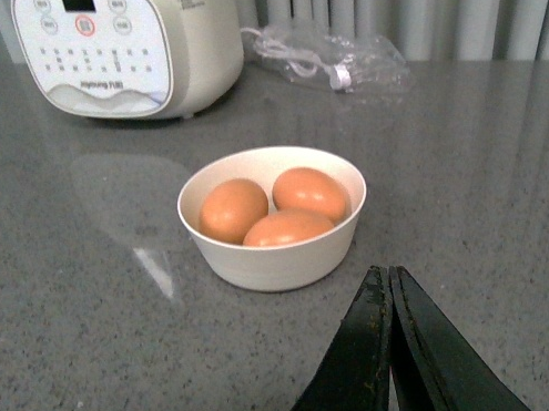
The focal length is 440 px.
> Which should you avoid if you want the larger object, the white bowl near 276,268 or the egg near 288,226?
the egg
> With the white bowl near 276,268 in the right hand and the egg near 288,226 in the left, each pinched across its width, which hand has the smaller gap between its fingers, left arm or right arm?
left arm
